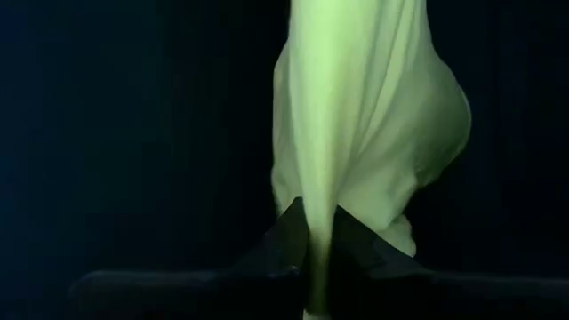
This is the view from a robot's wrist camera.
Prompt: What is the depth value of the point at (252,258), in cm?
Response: 6.2 centimetres.

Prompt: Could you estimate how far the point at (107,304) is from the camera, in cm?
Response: It's about 3.7 centimetres away.

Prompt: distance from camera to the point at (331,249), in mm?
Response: Its depth is about 79 millimetres.

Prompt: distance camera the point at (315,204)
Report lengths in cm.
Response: Roughly 8.3 centimetres.

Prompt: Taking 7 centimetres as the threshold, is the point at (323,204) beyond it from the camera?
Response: yes

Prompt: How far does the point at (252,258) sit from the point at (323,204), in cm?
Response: Straight line: 2.9 centimetres.

